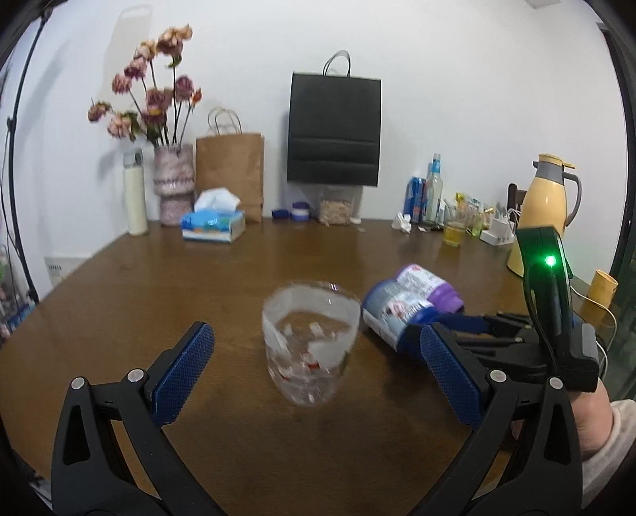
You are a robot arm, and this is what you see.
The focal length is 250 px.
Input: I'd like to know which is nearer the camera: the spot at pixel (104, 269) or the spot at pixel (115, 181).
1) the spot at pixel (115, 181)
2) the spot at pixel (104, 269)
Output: 2
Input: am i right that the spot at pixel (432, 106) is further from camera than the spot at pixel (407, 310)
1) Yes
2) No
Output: 1
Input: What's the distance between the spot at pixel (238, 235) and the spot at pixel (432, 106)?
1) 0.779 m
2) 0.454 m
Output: 1
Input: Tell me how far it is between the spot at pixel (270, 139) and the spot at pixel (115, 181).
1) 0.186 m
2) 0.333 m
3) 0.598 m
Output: 3
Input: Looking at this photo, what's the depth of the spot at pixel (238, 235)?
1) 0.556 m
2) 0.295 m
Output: 1
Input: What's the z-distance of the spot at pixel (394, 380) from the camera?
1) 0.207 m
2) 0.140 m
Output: 1
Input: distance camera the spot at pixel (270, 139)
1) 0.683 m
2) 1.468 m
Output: 1
